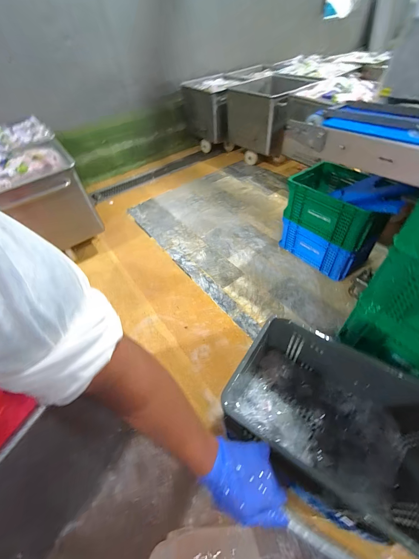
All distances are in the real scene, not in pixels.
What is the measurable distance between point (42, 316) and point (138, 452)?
2.764 feet

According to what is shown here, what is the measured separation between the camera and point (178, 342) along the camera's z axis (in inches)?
51.98

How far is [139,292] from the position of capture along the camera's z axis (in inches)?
61.94

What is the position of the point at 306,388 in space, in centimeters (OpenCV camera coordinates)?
(35.4, 39.8, 86.3)

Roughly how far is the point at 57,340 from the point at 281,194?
2.393 m

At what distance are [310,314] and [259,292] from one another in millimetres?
316

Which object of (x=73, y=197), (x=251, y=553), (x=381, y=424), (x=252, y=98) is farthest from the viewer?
(x=252, y=98)

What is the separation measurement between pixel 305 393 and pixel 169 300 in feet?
3.044

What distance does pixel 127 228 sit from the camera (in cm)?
209.5

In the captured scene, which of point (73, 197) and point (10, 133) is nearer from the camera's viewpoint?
point (73, 197)

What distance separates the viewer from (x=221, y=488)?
33.5 cm

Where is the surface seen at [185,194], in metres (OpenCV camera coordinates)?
(-0.241, -0.846, 2.372)

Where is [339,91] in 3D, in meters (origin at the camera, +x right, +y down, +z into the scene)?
(1.015, -1.468, 1.855)

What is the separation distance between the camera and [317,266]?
158.3 cm

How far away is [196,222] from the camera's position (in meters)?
2.092

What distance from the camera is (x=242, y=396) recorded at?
839 millimetres

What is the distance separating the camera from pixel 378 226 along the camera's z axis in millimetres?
1456

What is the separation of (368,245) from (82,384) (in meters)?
1.787

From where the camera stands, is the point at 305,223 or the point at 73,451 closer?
the point at 73,451

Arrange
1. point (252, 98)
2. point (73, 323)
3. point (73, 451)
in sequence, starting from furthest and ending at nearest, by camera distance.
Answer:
1. point (252, 98)
2. point (73, 451)
3. point (73, 323)

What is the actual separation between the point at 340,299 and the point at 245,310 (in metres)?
0.530

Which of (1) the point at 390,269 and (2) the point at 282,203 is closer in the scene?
(1) the point at 390,269

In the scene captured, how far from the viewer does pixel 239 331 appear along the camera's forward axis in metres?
1.331
